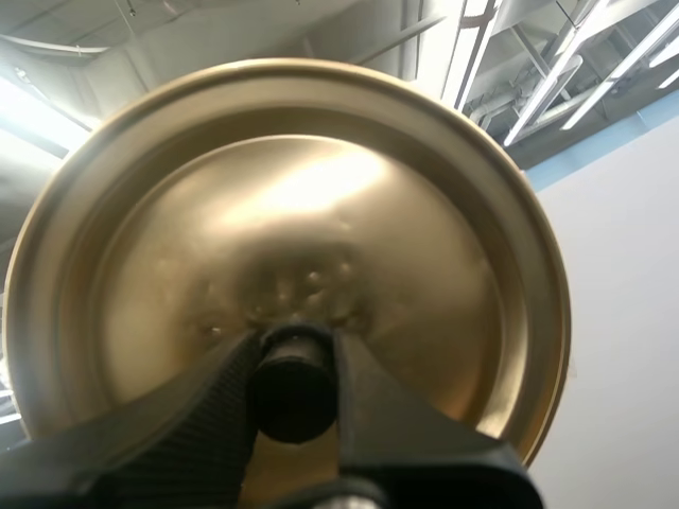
Query: Find the depth of point 656,228. Measure in m.
Result: 0.49 metres
Query: I need the actual distance from point 656,228 to point 435,81, not the on-screen one. Measure in m.
Result: 2.23 metres
Query: Which lies at the greater depth: point 617,392 or point 20,94?
Result: Point 20,94
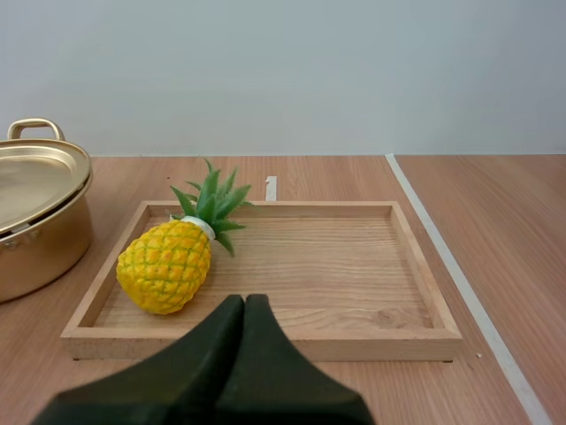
Query: Find the depth of the pineapple at 169,262. Measure in m.
Result: 0.23 metres
Query: I need the actual distance from the pineapple at 169,262 to the tray at 407,330, not the on-screen one. Measure in m.
Result: 0.16 metres
Query: Which lies at the greater depth: point 234,275 or the tray at 407,330?
Result: Point 234,275
